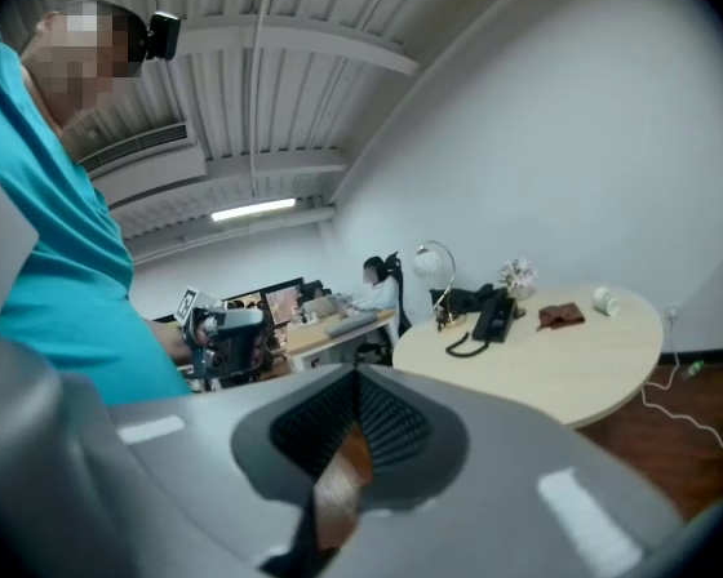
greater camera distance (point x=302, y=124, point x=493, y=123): Point x=302, y=124
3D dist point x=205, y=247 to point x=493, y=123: 4.5 m
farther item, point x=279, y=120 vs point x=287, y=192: Point x=287, y=192
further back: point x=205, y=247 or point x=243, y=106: Point x=205, y=247
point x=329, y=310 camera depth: 1.9 m
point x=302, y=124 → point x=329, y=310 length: 2.2 m
